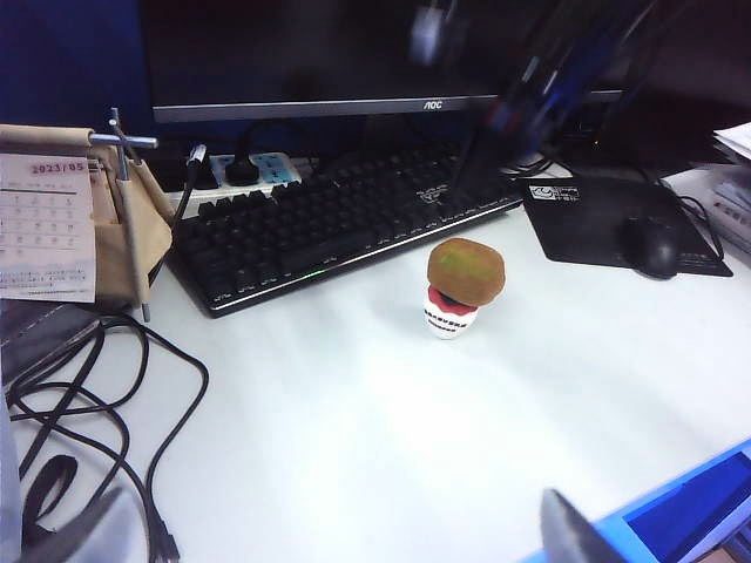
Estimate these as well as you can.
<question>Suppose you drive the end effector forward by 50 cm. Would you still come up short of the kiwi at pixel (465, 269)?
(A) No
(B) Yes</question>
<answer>(A)</answer>
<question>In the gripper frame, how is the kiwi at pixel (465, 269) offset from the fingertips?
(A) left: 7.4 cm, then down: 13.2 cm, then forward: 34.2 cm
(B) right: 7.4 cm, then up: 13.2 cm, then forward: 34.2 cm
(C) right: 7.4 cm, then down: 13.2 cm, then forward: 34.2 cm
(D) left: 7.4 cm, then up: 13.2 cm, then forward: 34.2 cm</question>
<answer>(C)</answer>
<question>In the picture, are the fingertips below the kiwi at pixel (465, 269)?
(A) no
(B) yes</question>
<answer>(B)</answer>
